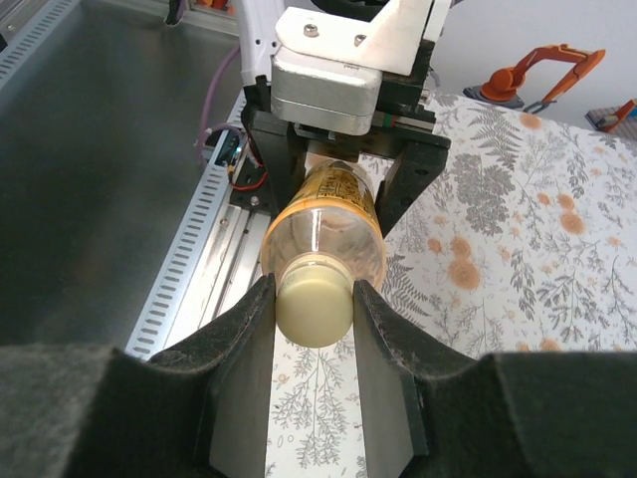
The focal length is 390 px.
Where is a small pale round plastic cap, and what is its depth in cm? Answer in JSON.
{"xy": [315, 301], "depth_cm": 14.2}
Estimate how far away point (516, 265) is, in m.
0.558
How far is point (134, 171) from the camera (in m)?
0.549
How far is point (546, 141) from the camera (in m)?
0.693
